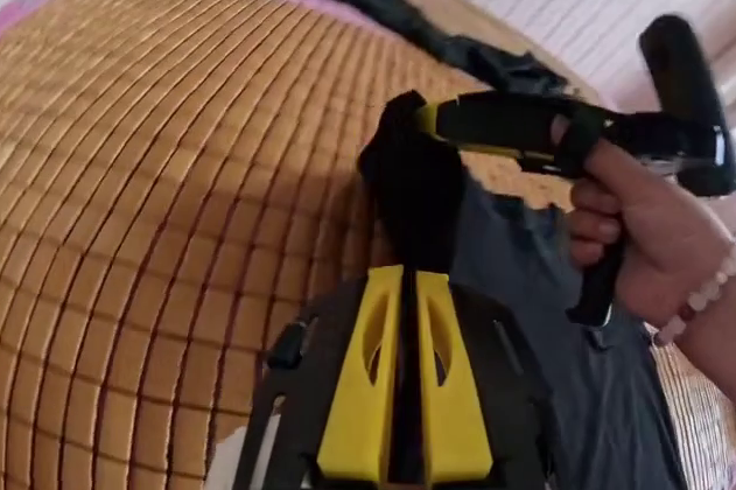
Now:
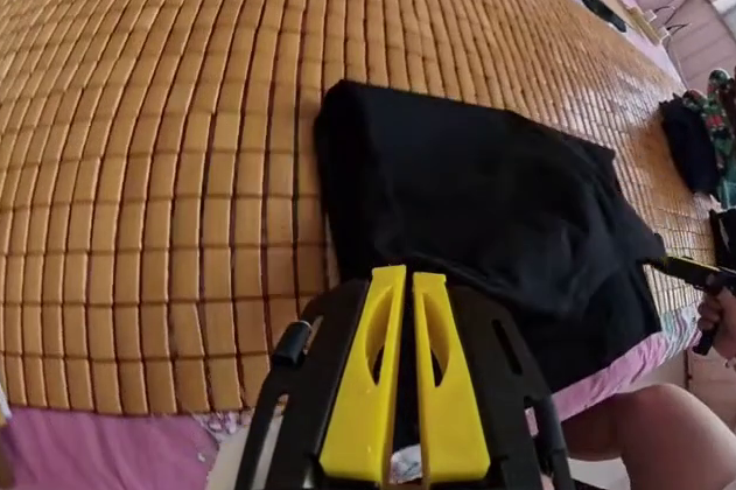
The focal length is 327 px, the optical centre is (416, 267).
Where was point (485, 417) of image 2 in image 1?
on the gripper
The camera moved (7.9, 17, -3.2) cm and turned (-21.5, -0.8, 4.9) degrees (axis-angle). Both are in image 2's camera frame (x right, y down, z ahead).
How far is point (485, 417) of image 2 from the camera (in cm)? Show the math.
Match in image 1: it moves with the camera, so can't triangulate
Estimated depth: about 7.0 cm
